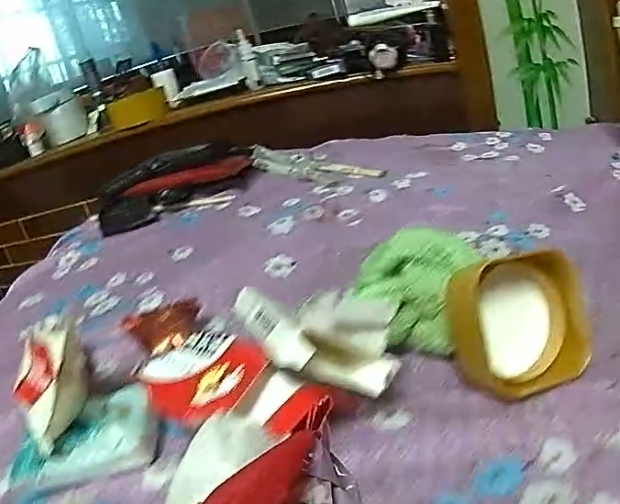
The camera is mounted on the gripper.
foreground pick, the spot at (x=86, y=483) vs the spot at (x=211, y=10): spot at (x=86, y=483)
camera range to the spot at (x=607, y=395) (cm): 24.1
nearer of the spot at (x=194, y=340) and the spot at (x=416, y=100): spot at (x=194, y=340)
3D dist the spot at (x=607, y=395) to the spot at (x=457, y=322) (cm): 8.4
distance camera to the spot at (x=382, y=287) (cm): 30.6
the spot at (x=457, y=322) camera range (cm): 26.0
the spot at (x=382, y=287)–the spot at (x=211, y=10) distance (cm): 90.4
